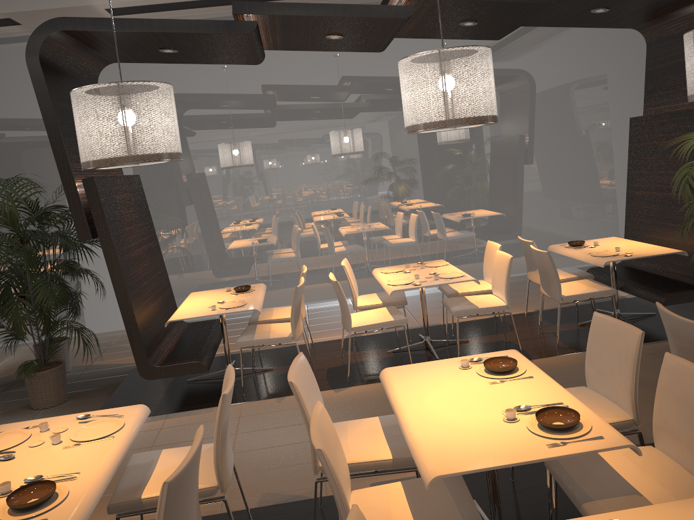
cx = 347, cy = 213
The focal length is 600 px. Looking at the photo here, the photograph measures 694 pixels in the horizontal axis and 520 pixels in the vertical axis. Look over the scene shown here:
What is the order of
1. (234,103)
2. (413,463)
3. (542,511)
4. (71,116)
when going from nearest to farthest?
(413,463) < (542,511) < (71,116) < (234,103)

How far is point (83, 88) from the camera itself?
3599 millimetres

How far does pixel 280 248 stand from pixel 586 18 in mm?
4456

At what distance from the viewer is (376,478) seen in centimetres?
350

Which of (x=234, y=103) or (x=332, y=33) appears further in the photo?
(x=234, y=103)

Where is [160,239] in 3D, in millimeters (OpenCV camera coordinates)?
(-2392, 339, 7676)

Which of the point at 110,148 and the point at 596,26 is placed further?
the point at 596,26

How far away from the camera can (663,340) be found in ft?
17.0

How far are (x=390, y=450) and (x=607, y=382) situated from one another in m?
1.21

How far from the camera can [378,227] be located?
26.0ft

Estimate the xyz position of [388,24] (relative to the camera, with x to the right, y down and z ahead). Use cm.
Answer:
(34, -157, 497)

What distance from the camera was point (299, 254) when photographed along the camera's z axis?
7851mm

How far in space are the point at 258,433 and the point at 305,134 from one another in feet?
14.2

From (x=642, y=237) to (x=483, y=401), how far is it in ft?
14.4

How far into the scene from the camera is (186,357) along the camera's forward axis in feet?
16.3

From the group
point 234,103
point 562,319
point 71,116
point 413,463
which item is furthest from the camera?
point 234,103

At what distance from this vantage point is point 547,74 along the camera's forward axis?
798 centimetres

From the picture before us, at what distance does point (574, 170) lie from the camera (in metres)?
8.11

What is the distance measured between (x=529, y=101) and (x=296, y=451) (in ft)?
18.9

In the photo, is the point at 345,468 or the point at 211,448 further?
the point at 211,448

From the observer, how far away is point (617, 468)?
246 cm

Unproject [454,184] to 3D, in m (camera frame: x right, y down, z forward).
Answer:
(1.43, -0.38, 7.97)

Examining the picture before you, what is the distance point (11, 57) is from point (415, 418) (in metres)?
7.08
